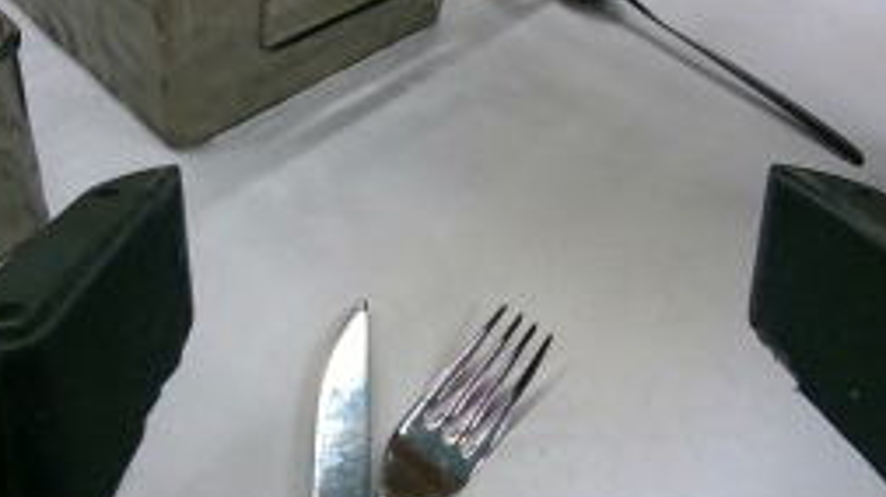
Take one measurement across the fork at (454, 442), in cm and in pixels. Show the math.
True size ≈ 2.5 cm
Edges: (411, 409), (483, 465)
Size in the image = √((483 - 411)² + (465 - 409)²) = 91 px
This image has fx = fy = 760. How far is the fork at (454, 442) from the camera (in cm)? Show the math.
Distance = focal length · true size / size in the image = 760 · 2.5 / 91 = 20.9 cm
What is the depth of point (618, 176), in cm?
30.7
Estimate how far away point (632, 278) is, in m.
0.271
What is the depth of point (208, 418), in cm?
20.6
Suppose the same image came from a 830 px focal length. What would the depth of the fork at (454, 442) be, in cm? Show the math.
Distance = focal length · true size / size in the image = 830 · 2.5 / 91 = 22.8 cm
